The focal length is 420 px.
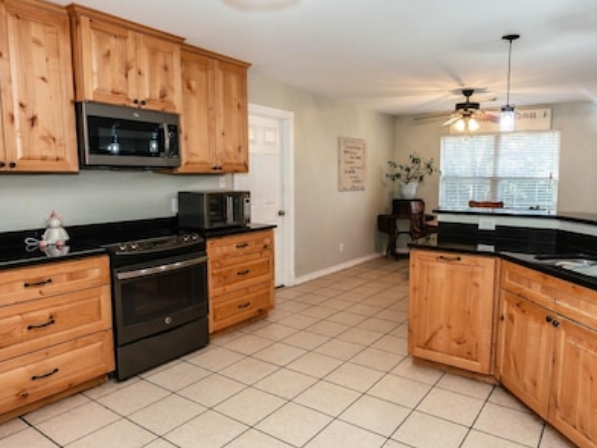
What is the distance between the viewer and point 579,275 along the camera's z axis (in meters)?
1.95

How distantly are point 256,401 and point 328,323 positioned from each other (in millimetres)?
1436

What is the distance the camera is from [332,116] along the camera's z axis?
229 inches

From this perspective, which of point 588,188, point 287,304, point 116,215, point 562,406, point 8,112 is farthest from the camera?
point 588,188

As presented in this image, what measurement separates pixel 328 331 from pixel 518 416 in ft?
5.74

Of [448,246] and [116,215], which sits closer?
[448,246]

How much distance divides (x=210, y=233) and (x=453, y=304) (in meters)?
1.98

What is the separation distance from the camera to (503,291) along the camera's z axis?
101 inches

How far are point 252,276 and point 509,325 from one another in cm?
221

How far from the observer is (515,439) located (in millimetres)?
2133

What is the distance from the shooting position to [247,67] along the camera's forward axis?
4.11 meters

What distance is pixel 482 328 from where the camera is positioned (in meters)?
2.68

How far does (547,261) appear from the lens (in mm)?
2385

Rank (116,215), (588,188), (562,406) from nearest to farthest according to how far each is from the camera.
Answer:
(562,406) → (116,215) → (588,188)

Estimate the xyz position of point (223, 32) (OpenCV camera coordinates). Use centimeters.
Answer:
(-55, -143, 323)

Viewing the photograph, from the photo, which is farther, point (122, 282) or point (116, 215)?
point (116, 215)

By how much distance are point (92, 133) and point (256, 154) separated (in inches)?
81.1

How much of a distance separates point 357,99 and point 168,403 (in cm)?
454

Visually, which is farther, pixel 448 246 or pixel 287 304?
pixel 287 304

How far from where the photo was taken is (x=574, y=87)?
475 centimetres

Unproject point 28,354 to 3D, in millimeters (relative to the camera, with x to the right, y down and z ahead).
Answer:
(-1503, 734, 2523)

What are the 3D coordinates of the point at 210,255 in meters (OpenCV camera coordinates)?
(-0.69, 0.26, 3.52)

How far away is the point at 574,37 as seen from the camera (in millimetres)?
3051
